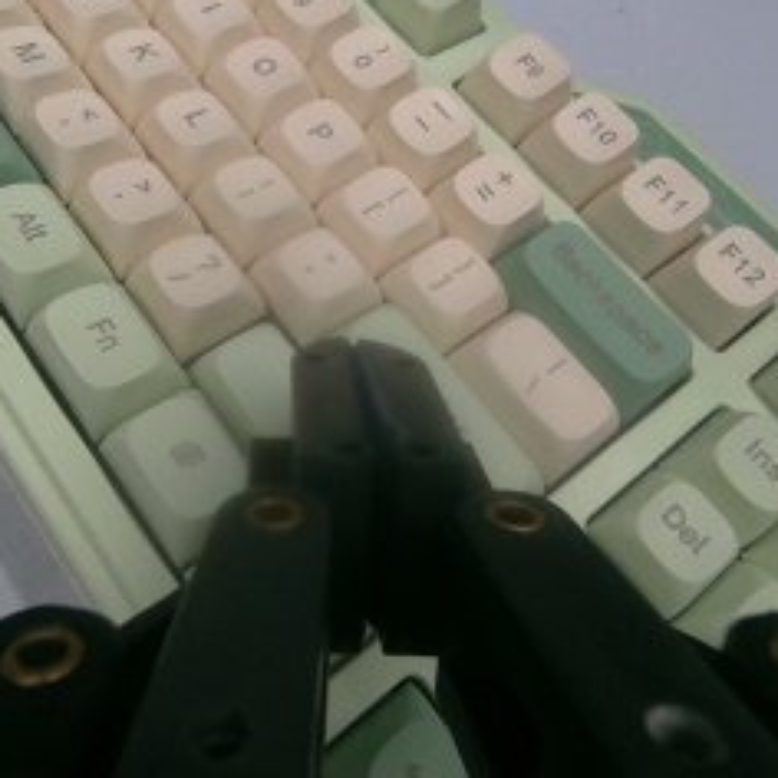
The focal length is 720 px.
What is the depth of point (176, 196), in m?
0.124
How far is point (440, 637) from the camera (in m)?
0.077
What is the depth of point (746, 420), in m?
0.117
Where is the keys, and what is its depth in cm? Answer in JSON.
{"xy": [321, 285], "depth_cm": 12.0}
